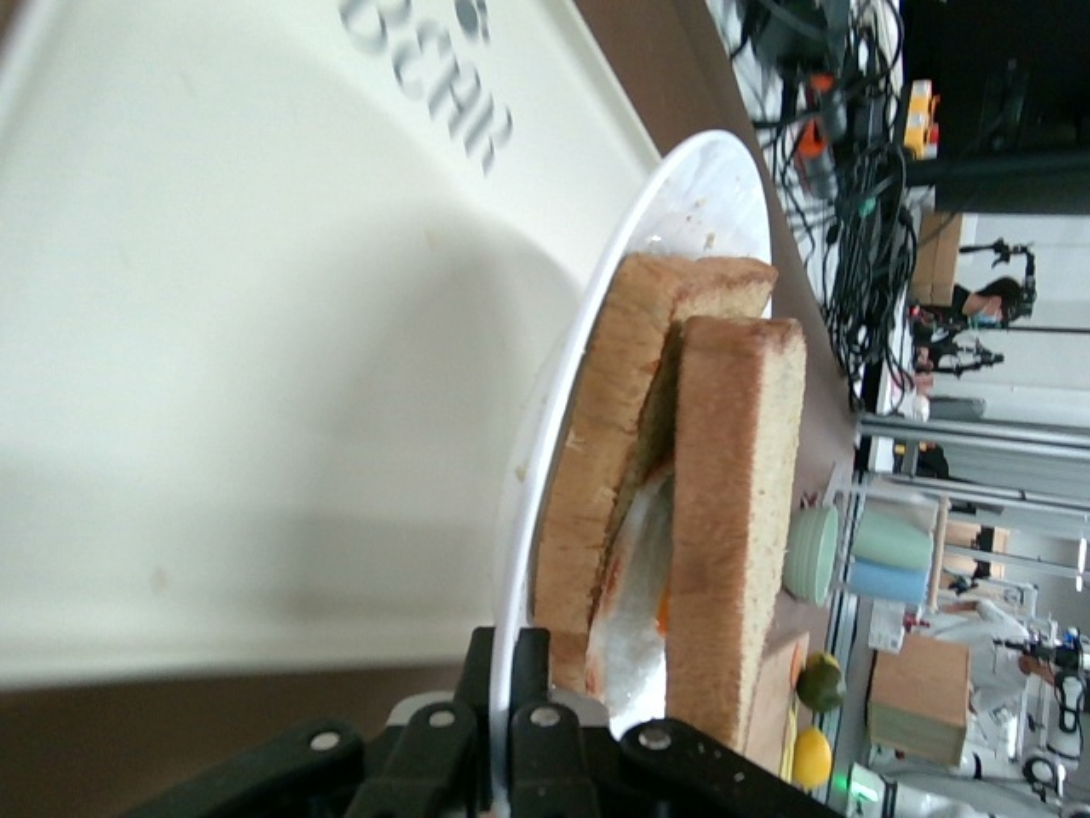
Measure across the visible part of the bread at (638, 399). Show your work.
Physical size ≈ 10.2 cm
Endpoints: (535, 619), (704, 259)
Size in the image = √((704 − 535)² + (619 − 259)²) = 398 px
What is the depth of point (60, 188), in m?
0.137
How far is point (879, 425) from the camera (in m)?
1.398
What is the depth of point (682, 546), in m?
0.160
